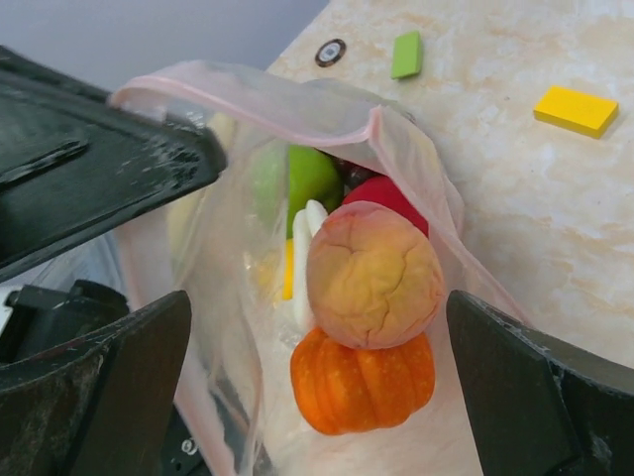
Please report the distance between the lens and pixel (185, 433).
35.5cm
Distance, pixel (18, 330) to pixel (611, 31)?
49.7cm
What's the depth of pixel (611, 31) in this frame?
32.8cm
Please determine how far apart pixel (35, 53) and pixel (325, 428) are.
50.5cm
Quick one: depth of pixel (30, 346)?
29.9cm
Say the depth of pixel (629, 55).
31.2cm
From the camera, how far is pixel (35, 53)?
47.6cm
